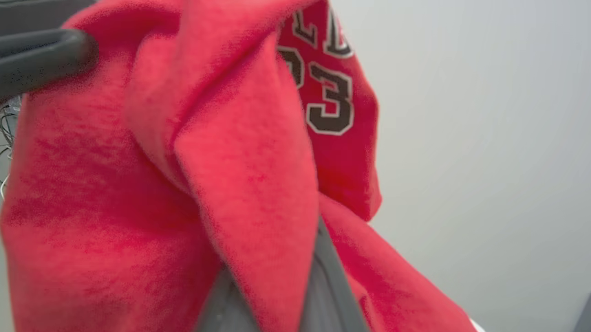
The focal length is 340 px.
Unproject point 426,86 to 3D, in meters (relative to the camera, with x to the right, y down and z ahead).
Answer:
(0.215, -0.130, 0.559)

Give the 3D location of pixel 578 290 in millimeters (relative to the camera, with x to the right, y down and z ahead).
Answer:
(483, 213, 572)

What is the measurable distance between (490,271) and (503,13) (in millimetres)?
442

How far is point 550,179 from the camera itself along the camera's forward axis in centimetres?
53.3

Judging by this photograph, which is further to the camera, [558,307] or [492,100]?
[558,307]

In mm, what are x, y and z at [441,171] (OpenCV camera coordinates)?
(254, 10, 597)

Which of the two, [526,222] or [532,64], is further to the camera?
[526,222]

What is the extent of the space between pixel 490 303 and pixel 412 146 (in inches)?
13.47

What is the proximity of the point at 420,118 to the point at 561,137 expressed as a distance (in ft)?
0.67

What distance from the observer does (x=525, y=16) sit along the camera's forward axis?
474 millimetres

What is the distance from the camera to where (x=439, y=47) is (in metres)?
0.53

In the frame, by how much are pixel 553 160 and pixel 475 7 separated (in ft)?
0.86

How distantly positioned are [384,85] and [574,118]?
0.28 meters

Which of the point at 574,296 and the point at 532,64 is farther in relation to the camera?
the point at 574,296

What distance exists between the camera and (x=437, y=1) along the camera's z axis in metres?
0.51

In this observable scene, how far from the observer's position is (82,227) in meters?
0.10

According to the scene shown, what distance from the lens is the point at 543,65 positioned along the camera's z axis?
48.7 centimetres

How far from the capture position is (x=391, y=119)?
1.973 feet

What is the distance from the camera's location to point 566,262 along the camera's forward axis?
0.57 m

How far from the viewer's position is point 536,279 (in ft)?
1.96

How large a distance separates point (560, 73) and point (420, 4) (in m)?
0.22
